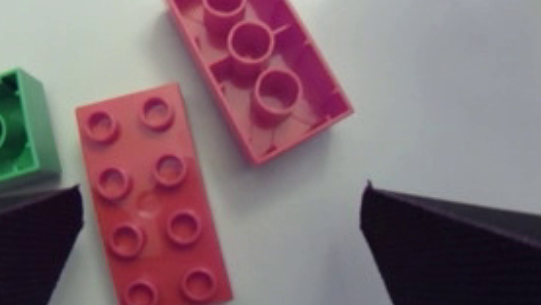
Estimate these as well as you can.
How much is the distance from the salmon-red eight-stud brick near (151, 200) to the spot at (403, 8)? Roughly is fine. Answer in a sentence. I'd say 109 millimeters.
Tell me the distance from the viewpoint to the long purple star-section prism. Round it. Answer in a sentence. The camera can't see the long purple star-section prism from here.
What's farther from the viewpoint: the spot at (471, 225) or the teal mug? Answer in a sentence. I'd need a view that shows the teal mug, and this one doesn't.
